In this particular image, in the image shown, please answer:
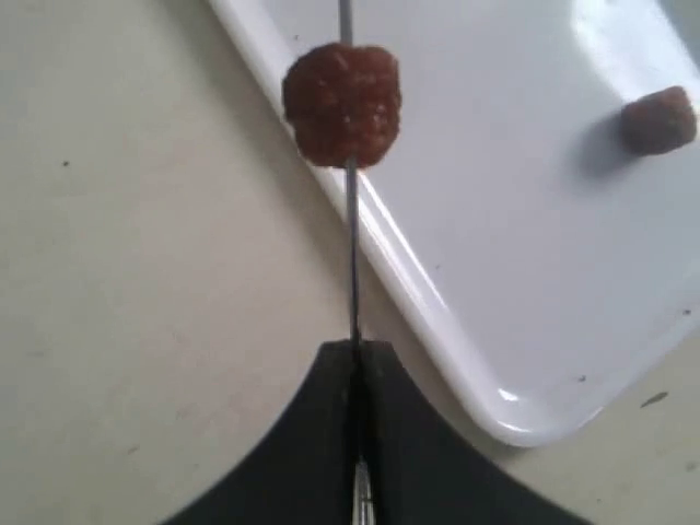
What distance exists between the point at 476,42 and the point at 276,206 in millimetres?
109

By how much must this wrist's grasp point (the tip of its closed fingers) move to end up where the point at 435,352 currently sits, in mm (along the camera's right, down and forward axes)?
(32, 11, 84)

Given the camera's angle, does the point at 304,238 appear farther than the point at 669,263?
No

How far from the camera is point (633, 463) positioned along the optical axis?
0.22m

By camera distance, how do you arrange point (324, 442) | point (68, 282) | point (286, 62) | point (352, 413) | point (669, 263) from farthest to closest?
point (669, 263), point (286, 62), point (68, 282), point (352, 413), point (324, 442)

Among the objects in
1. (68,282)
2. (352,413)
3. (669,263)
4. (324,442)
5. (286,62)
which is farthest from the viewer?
(669,263)

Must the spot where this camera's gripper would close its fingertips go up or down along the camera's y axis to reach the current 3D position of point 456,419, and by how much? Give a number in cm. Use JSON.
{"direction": "down", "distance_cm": 3.8}

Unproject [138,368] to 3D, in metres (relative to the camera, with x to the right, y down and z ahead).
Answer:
(-0.073, 0.045, 0.190)

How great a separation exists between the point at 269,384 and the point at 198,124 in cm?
10.0

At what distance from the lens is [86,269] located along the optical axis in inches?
7.50

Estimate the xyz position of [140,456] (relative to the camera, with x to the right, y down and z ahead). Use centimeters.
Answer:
(-7.1, 7.5, 18.7)

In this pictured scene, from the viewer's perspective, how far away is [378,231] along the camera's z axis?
8.13 inches

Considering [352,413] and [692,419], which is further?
[692,419]

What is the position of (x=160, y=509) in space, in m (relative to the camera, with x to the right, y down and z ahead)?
(-0.064, 0.093, 0.187)

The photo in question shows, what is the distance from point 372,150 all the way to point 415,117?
0.408 feet

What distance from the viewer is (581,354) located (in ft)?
0.72

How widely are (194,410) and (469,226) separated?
0.411ft

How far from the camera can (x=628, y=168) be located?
0.23 meters

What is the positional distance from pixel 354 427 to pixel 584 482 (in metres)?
0.16

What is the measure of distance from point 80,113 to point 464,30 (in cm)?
15.3

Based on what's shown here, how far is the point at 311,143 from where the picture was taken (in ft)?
0.33

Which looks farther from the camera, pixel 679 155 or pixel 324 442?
pixel 679 155

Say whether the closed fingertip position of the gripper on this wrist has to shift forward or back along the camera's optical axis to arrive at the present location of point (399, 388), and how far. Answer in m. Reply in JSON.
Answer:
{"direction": "back", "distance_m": 0.026}

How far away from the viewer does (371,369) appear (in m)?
0.10

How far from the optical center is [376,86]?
0.327 ft

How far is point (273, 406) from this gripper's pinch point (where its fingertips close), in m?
0.09

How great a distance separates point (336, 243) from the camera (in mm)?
208
